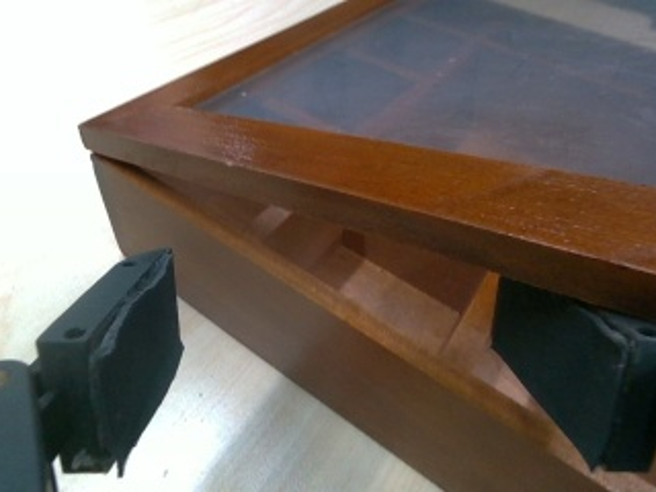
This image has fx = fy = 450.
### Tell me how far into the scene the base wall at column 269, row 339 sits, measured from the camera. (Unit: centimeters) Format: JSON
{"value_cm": 14.7}

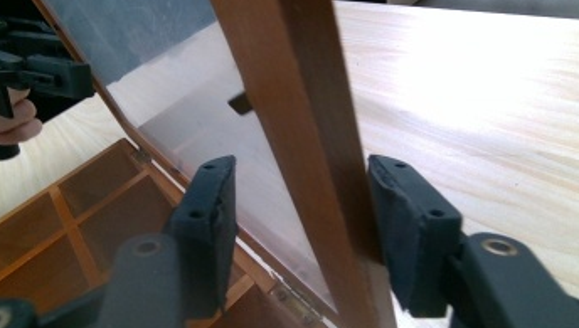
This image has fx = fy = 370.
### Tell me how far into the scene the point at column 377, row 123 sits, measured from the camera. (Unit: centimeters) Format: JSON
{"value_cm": 30.6}

